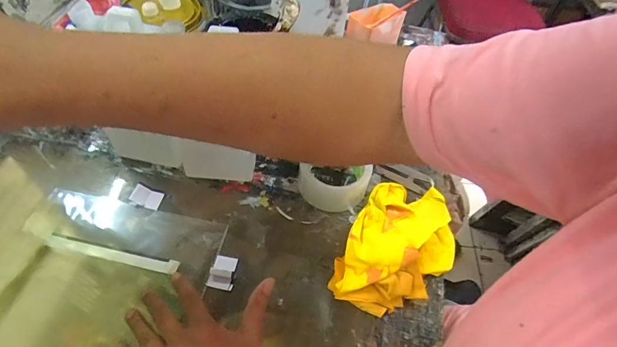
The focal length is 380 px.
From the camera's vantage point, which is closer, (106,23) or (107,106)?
(107,106)

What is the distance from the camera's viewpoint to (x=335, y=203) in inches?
20.99

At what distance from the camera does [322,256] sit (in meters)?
0.492

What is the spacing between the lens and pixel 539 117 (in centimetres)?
21.6

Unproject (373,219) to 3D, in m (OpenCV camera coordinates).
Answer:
(0.083, 0.058, 0.490)

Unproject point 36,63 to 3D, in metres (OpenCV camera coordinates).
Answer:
(-0.116, -0.047, 0.163)

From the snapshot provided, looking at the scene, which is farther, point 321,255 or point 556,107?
point 321,255

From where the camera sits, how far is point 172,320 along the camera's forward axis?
0.384 m

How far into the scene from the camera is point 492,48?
0.241 meters

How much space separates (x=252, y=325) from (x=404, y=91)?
0.290 meters

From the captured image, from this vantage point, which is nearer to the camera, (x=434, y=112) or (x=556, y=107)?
(x=556, y=107)

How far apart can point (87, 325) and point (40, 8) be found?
1.113ft

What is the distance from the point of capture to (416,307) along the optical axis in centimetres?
45.6

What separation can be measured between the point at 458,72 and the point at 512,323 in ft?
0.572

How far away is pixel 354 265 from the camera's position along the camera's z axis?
1.500 feet

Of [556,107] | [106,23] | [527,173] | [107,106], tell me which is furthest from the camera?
[106,23]

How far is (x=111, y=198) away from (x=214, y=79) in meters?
0.376

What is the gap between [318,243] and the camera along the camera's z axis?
50.3 cm

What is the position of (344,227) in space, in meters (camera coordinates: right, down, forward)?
(0.049, 0.073, 0.515)

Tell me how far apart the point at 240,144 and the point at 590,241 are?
215mm

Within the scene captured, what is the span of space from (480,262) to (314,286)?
1.156m

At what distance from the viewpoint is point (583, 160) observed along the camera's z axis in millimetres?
216

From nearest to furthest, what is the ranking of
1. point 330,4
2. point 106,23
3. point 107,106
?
point 107,106 → point 106,23 → point 330,4
